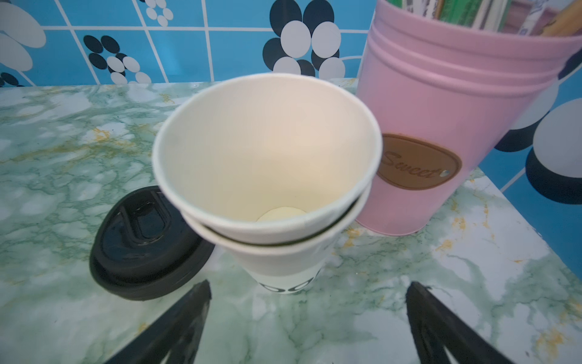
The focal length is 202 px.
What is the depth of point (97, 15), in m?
0.316
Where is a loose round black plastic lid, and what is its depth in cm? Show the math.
Location: (144, 243)
Opposite edges: (107, 214), (179, 287)
Apparent span = √((179 - 107)² + (287 - 214)²) = 103 px
Real span ≈ 7.9 cm
Depth = focal length · real span / apparent span = 202 · 7.9 / 103 = 15.5 cm
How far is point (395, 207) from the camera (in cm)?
16.2
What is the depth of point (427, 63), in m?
0.094
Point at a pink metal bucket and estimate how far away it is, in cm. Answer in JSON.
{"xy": [441, 110], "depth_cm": 10.3}
